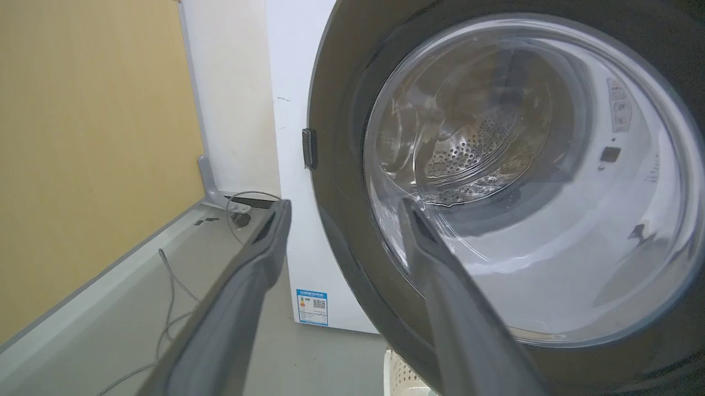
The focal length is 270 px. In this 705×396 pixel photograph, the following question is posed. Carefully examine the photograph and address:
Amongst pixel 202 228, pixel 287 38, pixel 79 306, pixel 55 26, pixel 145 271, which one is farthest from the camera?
pixel 202 228

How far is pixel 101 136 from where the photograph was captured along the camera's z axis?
0.688 metres

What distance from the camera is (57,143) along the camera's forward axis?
594 millimetres

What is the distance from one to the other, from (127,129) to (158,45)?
29.6 cm

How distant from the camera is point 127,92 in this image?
749 millimetres

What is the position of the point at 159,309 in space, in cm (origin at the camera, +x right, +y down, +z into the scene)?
(-51.4, 32.2, 71.7)

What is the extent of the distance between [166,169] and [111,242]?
0.283m

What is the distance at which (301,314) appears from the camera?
63.0 centimetres

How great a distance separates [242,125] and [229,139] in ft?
0.282

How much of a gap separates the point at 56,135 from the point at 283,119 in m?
0.598

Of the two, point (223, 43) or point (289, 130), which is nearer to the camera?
point (289, 130)

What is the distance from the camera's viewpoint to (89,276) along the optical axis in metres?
0.689

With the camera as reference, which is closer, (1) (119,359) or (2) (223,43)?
(1) (119,359)

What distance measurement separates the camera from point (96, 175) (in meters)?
0.689

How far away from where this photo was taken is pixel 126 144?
76.5cm

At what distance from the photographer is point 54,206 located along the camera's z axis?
601mm

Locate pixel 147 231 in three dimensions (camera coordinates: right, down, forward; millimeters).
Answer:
(-653, 133, 863)

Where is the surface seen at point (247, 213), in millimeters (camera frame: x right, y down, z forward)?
(-417, 91, 1101)

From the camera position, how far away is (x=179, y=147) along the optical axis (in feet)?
3.157

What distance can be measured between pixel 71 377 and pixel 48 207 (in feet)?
1.253

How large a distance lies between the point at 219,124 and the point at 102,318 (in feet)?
2.387

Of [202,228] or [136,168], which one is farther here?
[202,228]

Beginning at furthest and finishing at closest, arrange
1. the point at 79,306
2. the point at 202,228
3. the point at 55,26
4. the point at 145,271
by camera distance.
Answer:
1. the point at 202,228
2. the point at 145,271
3. the point at 79,306
4. the point at 55,26
